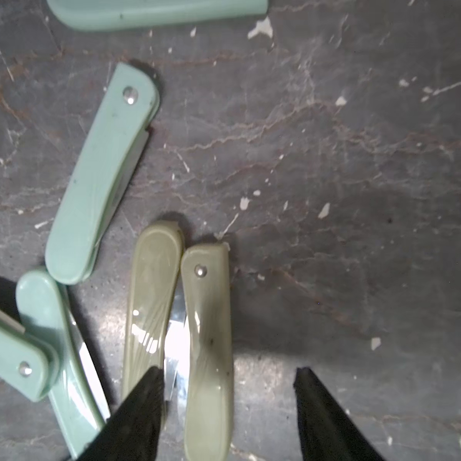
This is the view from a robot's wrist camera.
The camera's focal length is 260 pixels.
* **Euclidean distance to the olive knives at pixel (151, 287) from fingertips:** 5.1 centimetres
